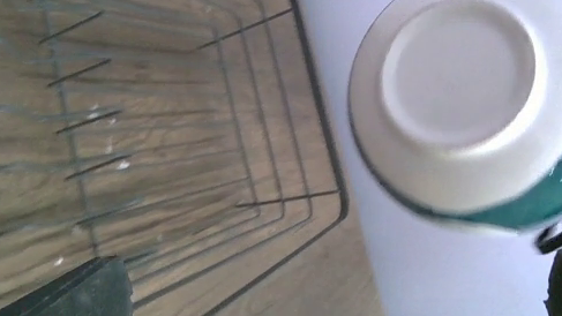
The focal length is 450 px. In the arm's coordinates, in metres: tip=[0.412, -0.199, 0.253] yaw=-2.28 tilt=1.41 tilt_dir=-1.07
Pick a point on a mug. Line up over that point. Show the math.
Mug: at (491, 92)
Where the gripper would land: left of the image
Gap right in the image ≈ 0.030 m
Gap up in the image ≈ 0.067 m
Image right, in the arm's axes = (cos(yaw), sin(yaw)) = (cos(-2.28), sin(-2.28)) = (-0.651, -0.759)
Image up, in the arm's axes = (-sin(yaw), cos(yaw)) = (0.759, -0.651)
Move = gap right × image right + gap up × image up = 0.030 × (-0.651, -0.759) + 0.067 × (0.759, -0.651) = (0.031, -0.066) m
Goal = tip + move = (0.412, -0.199) + (0.031, -0.066) = (0.443, -0.265) m
Length of the move = √(0.031² + (-0.066)²) = 0.073 m
Lined up to begin with (within 0.02 m)? 0.073 ≥ 0.02, so no
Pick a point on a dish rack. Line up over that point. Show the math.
Dish rack: at (144, 127)
Where the gripper would land: left of the image
Gap right in the image ≈ 0.112 m
Gap up in the image ≈ 0.216 m
Image right, in the arm's axes = (cos(yaw), sin(yaw)) = (cos(-2.28), sin(-2.28)) = (-0.651, -0.759)
Image up, in the arm's axes = (-sin(yaw), cos(yaw)) = (0.759, -0.651)
Move = gap right × image right + gap up × image up = 0.112 × (-0.651, -0.759) + 0.216 × (0.759, -0.651) = (0.091, -0.226) m
Goal = tip + move = (0.412, -0.199) + (0.091, -0.226) = (0.503, -0.425) m
Length of the move = √(0.091² + (-0.226)²) = 0.244 m
Lined up to begin with (within 0.02 m)? 0.244 ≥ 0.02, so no
